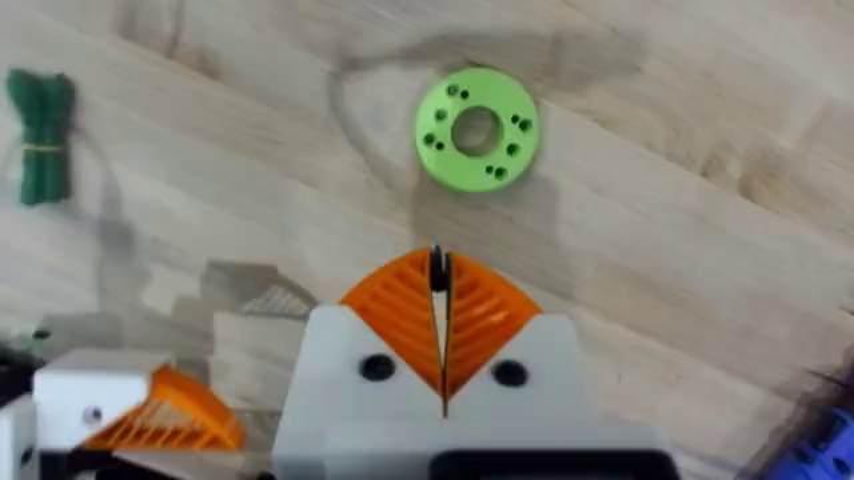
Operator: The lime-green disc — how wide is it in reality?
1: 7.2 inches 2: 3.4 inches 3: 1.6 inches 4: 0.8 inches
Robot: 2
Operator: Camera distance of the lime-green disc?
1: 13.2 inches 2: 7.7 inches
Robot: 1
